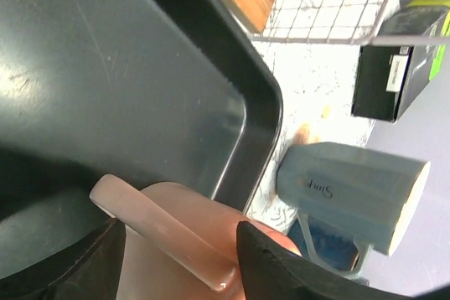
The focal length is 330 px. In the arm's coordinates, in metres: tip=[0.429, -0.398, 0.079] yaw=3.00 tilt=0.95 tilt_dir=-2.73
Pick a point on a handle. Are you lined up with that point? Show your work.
Handle: at (123, 201)
Where the gripper would land if lowered vertically: (179, 227)
Error right in the image: about -0.016 m
Error up in the image: about 0.014 m
Image right, in the arm's axes = (cos(yaw), sin(yaw)) = (cos(3.00), sin(3.00)) = (-0.990, 0.141)
Image up, in the arm's axes = (-sin(yaw), cos(yaw)) = (-0.141, -0.990)
Move = error right * image right + error up * image up = -0.016 * (-0.990, 0.141) + 0.014 * (-0.141, -0.990) = (0.014, -0.016) m
New position = tip + move = (0.429, -0.398) + (0.014, -0.016) = (0.443, -0.414) m
Length of the move = sqrt(0.014^2 + (-0.016)^2) = 0.021 m
Lined up (within 0.02 m)? 0.021 >= 0.02, so no
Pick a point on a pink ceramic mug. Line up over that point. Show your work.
Pink ceramic mug: at (181, 291)
Where the gripper would land if lowered vertically: (179, 227)
Error right in the image: about -0.011 m
Error up in the image: about -0.024 m
Image right, in the arm's axes = (cos(yaw), sin(yaw)) = (cos(3.00), sin(3.00)) = (-0.990, 0.141)
Image up, in the arm's axes = (-sin(yaw), cos(yaw)) = (-0.141, -0.990)
Move = error right * image right + error up * image up = -0.011 * (-0.990, 0.141) + (-0.024) * (-0.141, -0.990) = (0.014, 0.022) m
New position = tip + move = (0.429, -0.398) + (0.014, 0.022) = (0.443, -0.376) m
Length of the move = sqrt(0.014^2 + 0.022^2) = 0.026 m
Lined up to begin with (within 0.02 m)? 0.026 >= 0.02, so no
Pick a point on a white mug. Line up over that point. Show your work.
White mug: at (363, 192)
Where the gripper would land if lowered vertically: (179, 227)
Error right in the image: about 0.175 m
Error up in the image: about -0.033 m, after correcting for the viewing angle (in raw pixels, the point is above the landing spot)
Image right, in the arm's axes = (cos(yaw), sin(yaw)) = (cos(3.00), sin(3.00)) = (-0.990, 0.141)
Image up, in the arm's axes = (-sin(yaw), cos(yaw)) = (-0.141, -0.990)
Move = error right * image right + error up * image up = 0.175 * (-0.990, 0.141) + (-0.033) * (-0.141, -0.990) = (-0.169, 0.057) m
New position = tip + move = (0.429, -0.398) + (-0.169, 0.057) = (0.260, -0.341) m
Length of the move = sqrt((-0.169)^2 + 0.057^2) = 0.178 m
Lined up to begin with (within 0.02 m)? 0.178 >= 0.02, so no
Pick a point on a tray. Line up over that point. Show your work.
Tray: at (58, 85)
Where the gripper would land if lowered vertically: (179, 227)
Error right in the image: about -0.020 m
Error up in the image: about 0.060 m
Image right, in the arm's axes = (cos(yaw), sin(yaw)) = (cos(3.00), sin(3.00)) = (-0.990, 0.141)
Image up, in the arm's axes = (-sin(yaw), cos(yaw)) = (-0.141, -0.990)
Move = error right * image right + error up * image up = -0.020 * (-0.990, 0.141) + 0.060 * (-0.141, -0.990) = (0.011, -0.062) m
New position = tip + move = (0.429, -0.398) + (0.011, -0.062) = (0.440, -0.460) m
Length of the move = sqrt(0.011^2 + (-0.062)^2) = 0.063 m
Lined up to begin with (within 0.02 m)? 0.063 >= 0.02, so no
